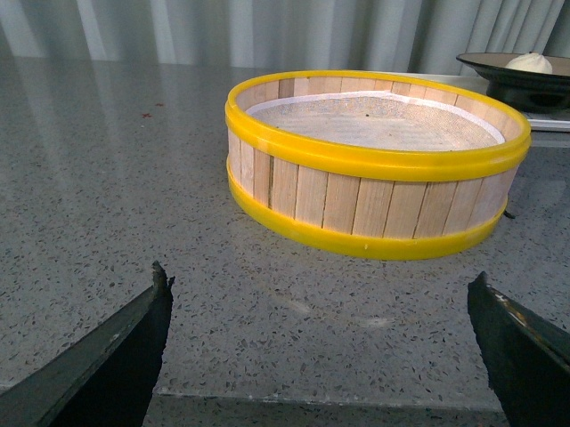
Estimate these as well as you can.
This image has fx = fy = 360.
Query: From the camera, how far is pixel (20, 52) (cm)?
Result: Approximately 70.6 cm.
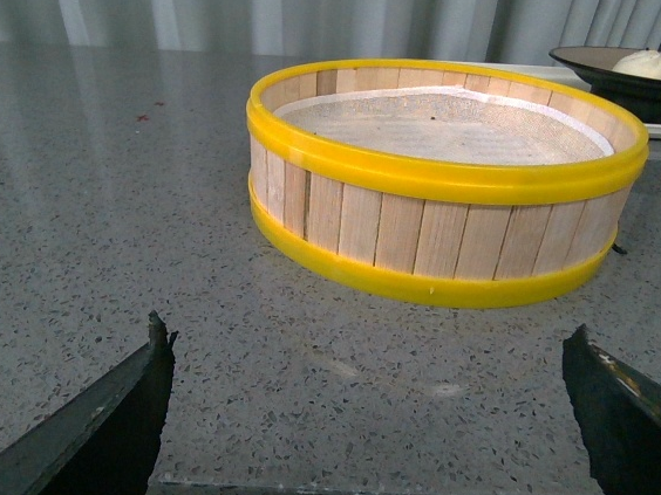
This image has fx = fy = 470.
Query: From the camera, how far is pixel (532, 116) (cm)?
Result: Approximately 34.2 cm.
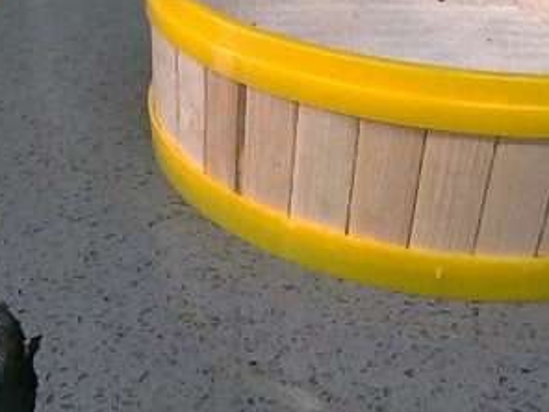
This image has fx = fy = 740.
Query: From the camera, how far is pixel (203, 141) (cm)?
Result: Approximately 23.2 cm.
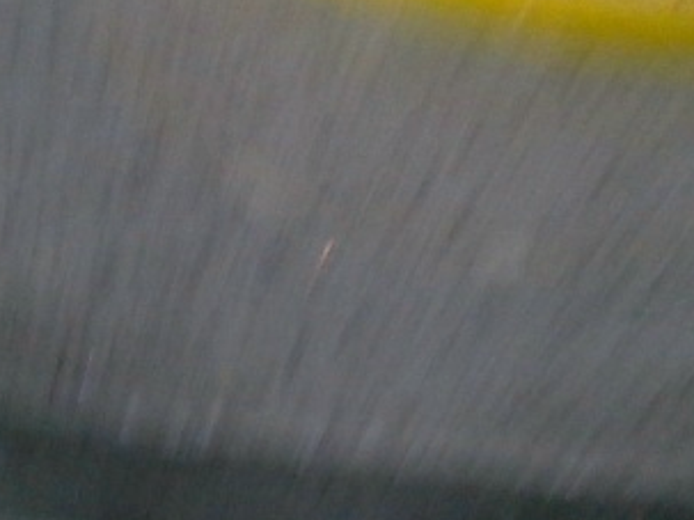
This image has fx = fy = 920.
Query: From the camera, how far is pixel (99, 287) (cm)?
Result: Approximately 14.4 cm.
